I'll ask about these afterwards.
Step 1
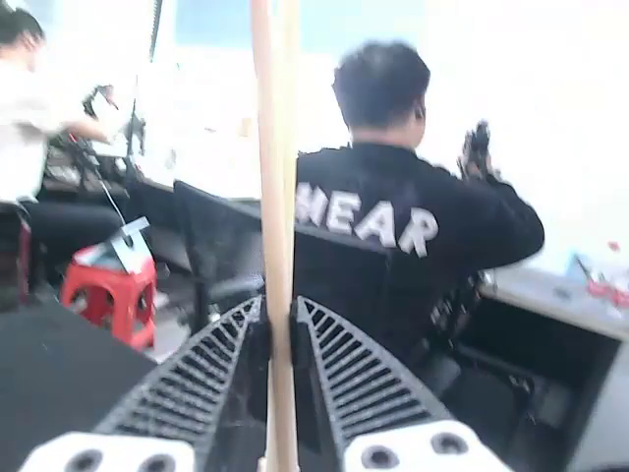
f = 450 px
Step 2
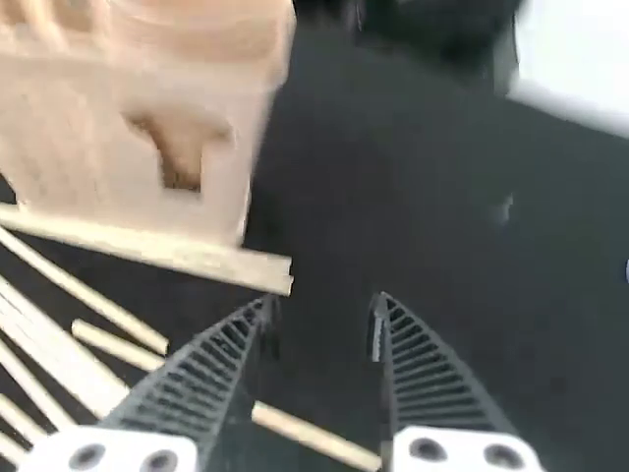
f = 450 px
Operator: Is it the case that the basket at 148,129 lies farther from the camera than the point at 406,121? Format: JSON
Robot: {"estimate": false}
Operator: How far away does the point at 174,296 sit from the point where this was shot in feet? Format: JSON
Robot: {"estimate_ft": 0.9}
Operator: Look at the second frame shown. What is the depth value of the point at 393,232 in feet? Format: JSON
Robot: {"estimate_ft": 1.1}
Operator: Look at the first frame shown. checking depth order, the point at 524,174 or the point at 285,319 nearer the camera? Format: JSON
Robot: {"estimate": "point at 285,319"}
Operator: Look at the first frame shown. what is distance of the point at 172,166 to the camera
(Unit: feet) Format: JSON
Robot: {"estimate_ft": 5.8}
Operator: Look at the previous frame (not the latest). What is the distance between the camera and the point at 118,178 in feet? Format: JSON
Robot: {"estimate_ft": 4.8}
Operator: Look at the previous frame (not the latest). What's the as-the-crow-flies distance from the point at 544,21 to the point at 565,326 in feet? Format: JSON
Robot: {"estimate_ft": 2.8}
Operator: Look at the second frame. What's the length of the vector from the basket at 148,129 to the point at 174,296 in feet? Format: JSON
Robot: {"estimate_ft": 0.4}
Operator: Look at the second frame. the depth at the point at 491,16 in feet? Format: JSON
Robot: {"estimate_ft": 3.6}
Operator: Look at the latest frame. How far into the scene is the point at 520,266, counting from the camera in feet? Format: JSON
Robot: {"estimate_ft": 1.1}
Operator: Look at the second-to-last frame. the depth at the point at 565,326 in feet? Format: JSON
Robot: {"estimate_ft": 3.8}
